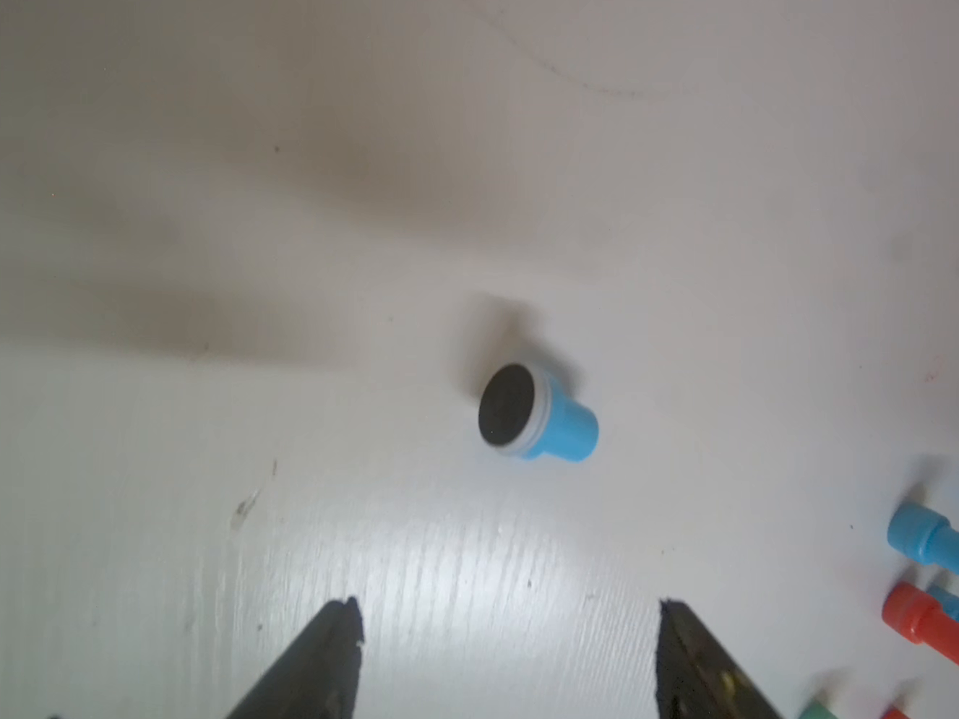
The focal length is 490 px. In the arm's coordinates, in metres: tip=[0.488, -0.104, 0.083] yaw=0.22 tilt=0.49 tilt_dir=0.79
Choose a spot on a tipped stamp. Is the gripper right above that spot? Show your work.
Tipped stamp: pixel (548, 423)
Where the gripper would land: (424, 486)
Offset right in the picture ≈ 0.028 m
Offset up in the picture ≈ 0.023 m
Picture right, in the arm's axes = (cos(yaw), sin(yaw)) = (cos(0.22), sin(0.22)) = (0.976, 0.218)
Picture up, in the arm's axes = (-sin(yaw), cos(yaw)) = (-0.218, 0.976)
Move = offset right × picture right + offset up × picture up = 0.028 × (0.976, 0.218) + 0.023 × (-0.218, 0.976) = (0.022, 0.029) m
New position = tip + move = (0.488, -0.104) + (0.022, 0.029) = (0.510, -0.075) m
Distance to move = √(0.022² + 0.029²) = 0.036 m
Lined up (within 0.02 m)? 0.036 ≥ 0.02, so no
